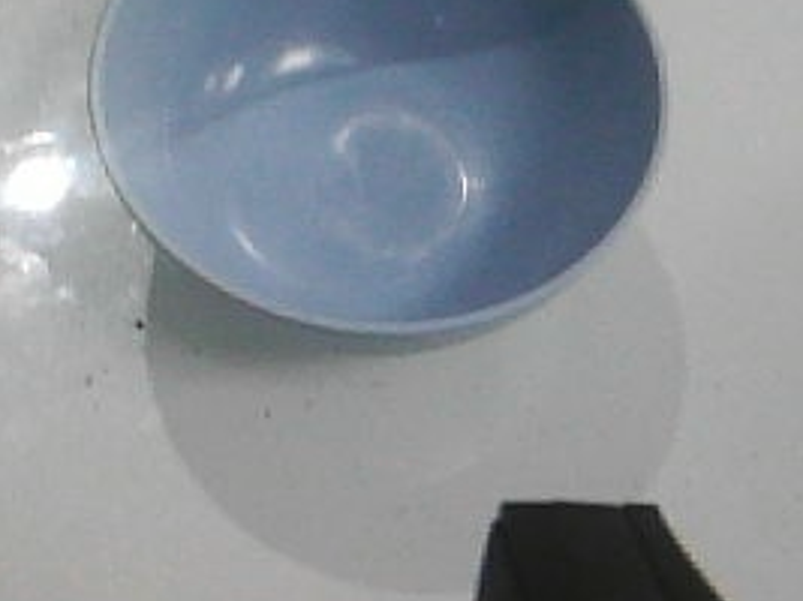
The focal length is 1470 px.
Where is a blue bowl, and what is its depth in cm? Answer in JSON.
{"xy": [380, 88], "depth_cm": 39.7}
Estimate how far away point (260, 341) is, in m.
0.375
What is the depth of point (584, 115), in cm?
36.4
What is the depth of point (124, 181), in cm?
32.9
